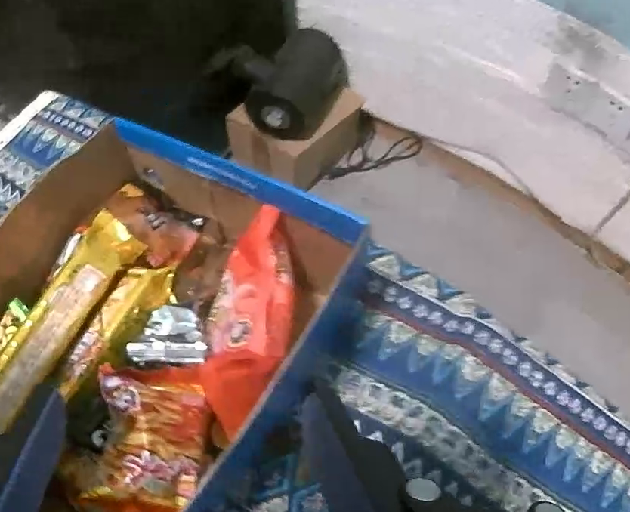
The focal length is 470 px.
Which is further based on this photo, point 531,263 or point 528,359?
point 531,263

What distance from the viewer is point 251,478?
0.289m

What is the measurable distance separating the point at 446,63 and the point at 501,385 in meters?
0.618

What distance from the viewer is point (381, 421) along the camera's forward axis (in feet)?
0.993

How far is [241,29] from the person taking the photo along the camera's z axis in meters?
0.741

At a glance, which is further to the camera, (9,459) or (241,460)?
(241,460)

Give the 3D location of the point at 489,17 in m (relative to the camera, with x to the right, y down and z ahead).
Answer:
(0.301, -0.368, 0.638)

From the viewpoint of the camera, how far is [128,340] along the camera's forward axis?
0.875 ft

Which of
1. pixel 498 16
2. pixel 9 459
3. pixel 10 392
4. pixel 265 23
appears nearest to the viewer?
pixel 9 459

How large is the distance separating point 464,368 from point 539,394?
67 mm

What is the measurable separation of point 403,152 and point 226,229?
0.657 metres

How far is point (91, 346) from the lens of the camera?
25.9 centimetres

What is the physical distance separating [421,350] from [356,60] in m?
0.688

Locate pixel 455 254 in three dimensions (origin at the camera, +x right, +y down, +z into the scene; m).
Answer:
(0.260, -0.004, 0.832)

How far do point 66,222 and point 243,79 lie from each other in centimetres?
53.8

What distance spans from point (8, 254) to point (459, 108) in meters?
0.771

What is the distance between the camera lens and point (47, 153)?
437 millimetres

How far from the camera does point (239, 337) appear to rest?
26.5 cm

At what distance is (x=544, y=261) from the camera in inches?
32.30

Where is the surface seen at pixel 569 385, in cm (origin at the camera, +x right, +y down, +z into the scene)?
(20.1, 9.0, 30.9)

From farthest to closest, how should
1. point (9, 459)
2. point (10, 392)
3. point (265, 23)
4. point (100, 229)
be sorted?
point (265, 23) → point (100, 229) → point (10, 392) → point (9, 459)

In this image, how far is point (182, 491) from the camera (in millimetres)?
212
